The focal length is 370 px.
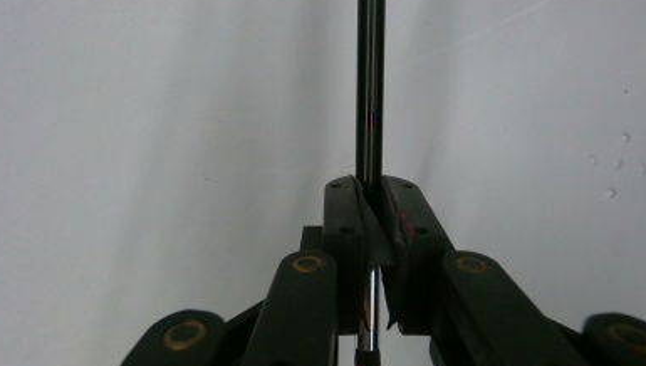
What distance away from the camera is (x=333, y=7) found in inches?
6.04

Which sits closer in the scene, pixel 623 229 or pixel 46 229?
pixel 623 229

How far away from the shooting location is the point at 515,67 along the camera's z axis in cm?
14.6

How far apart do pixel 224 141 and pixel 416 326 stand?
0.118 metres

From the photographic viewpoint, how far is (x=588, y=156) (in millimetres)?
145

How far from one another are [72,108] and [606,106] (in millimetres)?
232

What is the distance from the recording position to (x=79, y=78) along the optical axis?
0.558 ft

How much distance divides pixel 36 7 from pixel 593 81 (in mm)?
243

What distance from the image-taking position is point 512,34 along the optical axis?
0.477ft

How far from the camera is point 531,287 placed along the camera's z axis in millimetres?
152

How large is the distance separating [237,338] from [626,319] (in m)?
0.066

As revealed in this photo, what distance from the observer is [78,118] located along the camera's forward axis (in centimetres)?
17.2

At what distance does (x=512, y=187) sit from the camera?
0.150 m

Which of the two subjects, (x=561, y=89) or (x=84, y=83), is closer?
(x=561, y=89)

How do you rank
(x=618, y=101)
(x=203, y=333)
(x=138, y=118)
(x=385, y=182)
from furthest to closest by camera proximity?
(x=138, y=118) > (x=618, y=101) > (x=385, y=182) > (x=203, y=333)

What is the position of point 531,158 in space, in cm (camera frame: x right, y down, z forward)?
(8.6, -1.0, 14.8)

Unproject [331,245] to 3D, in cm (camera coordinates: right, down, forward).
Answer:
(0.2, 1.3, 7.7)

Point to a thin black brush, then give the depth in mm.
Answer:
(368, 89), 94 mm
